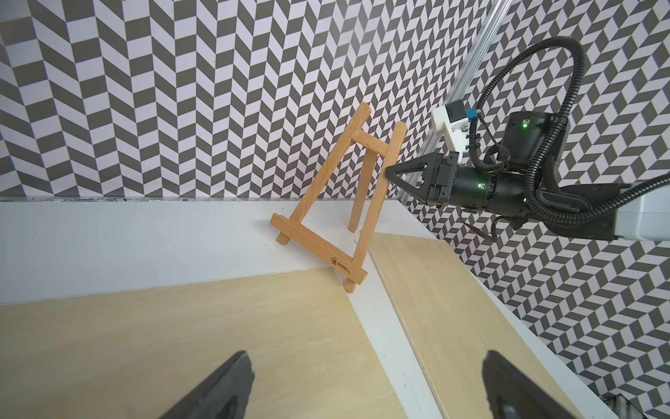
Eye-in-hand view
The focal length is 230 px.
Q: Next, the distance between the small light-wood easel at <319, 248> and pixel <506, 81>.
A: They're about 63.8 cm apart.
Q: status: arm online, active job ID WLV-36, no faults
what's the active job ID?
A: The active job ID is WLV-36.
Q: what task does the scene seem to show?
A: Robot arm handling a wooden easel
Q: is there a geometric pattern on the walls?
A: Yes, there is.
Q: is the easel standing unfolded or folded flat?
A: The easel is unfolded, with its back leg out.
